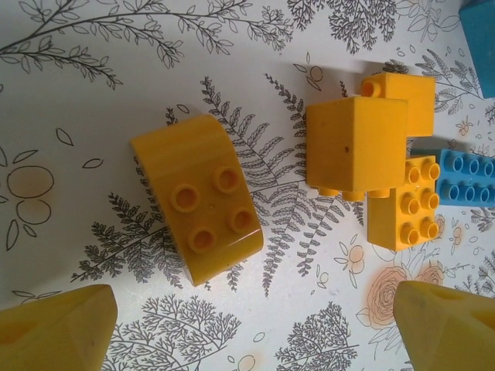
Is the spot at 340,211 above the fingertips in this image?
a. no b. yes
b.
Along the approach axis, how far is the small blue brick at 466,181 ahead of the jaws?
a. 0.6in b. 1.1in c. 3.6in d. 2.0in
c.
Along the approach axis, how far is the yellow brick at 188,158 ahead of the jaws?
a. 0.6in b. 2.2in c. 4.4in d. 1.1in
d.
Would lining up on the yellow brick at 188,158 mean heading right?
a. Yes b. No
b.
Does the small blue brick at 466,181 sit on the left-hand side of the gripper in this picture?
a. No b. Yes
a.
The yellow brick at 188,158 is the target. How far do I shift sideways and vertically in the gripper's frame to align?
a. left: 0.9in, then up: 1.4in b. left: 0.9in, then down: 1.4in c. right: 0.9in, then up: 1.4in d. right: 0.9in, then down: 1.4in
a.
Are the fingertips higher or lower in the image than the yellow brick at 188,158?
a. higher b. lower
b.
